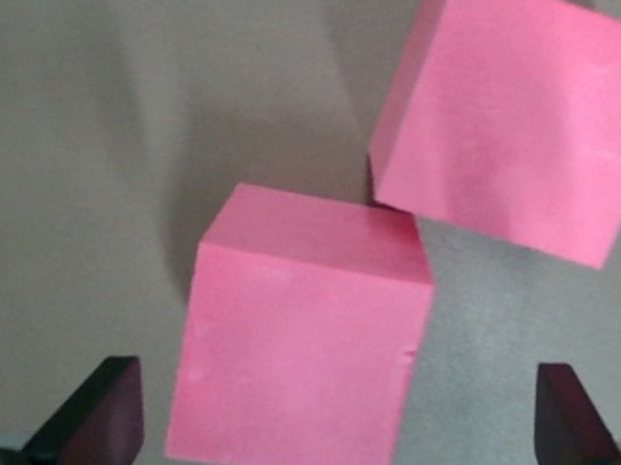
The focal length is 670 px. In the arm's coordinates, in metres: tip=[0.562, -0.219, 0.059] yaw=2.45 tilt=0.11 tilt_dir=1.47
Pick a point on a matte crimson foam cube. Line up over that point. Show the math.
Matte crimson foam cube: pixel (310, 301)
Going straight down, the gripper lands at: (340, 380)
Gap right in the image ≈ -0.007 m
Gap up in the image ≈ 0.023 m
Image right, in the arm's axes = (cos(yaw), sin(yaw)) = (cos(2.45), sin(2.45)) = (-0.770, 0.638)
Image up, in the arm's axes = (-sin(yaw), cos(yaw)) = (-0.638, -0.770)
Move = gap right × image right + gap up × image up = -0.007 × (-0.770, 0.638) + 0.023 × (-0.638, -0.770) = (-0.009, -0.022) m
Target = tip + move = (0.562, -0.219) + (-0.009, -0.022) = (0.553, -0.241) m
Distance to move = √((-0.009)² + (-0.022)²) = 0.024 m
Already lined up (within 0.02 m)? 0.024 ≥ 0.02, so no
